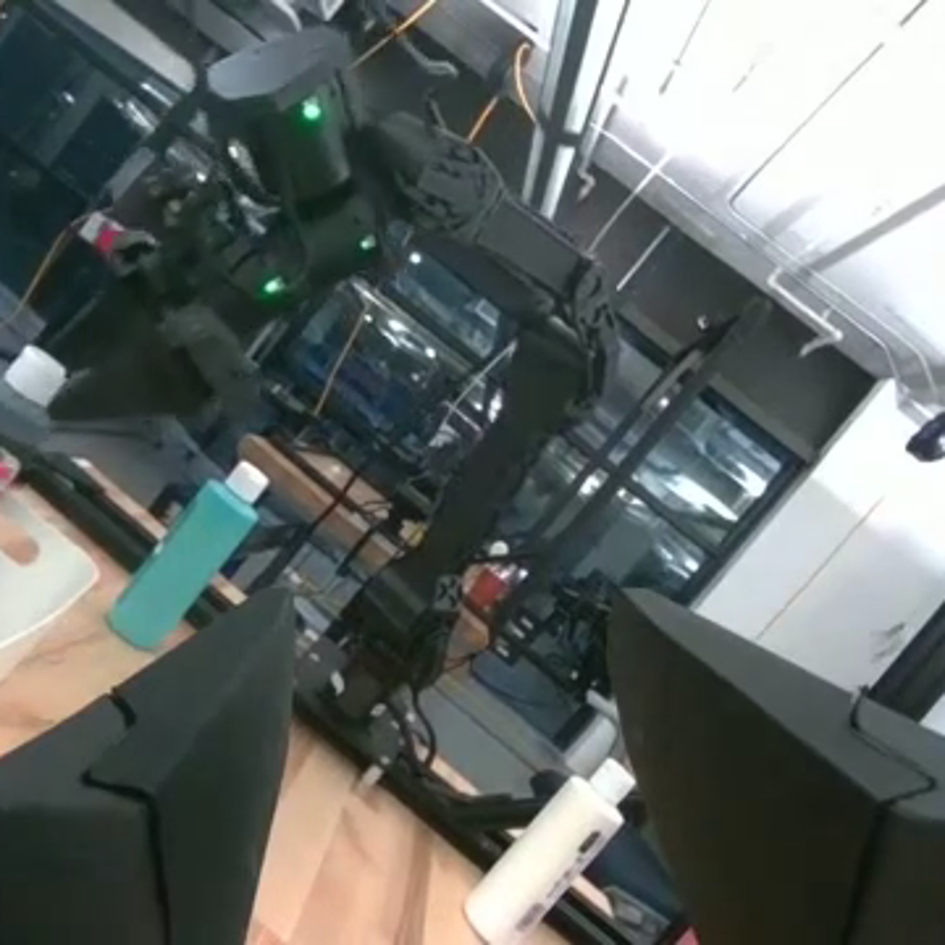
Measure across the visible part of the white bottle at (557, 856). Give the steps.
Physical size ~ 5.0 cm
Opposite edges: (527, 831), (578, 875)
Size in pixels = sqrt((578 - 527)**2 + (875 - 831)**2) = 67 px
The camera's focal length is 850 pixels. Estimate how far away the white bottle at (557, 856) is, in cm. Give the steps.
Depth = focal length * physical size / size in pixels = 850 * 5.0 / 67 = 63.4 cm
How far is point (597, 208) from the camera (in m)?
4.659
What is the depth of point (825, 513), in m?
4.450
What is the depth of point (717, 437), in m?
4.544
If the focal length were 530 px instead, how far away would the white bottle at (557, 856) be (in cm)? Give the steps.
Depth = focal length * physical size / size in pixels = 530 * 5.0 / 67 = 39.6 cm
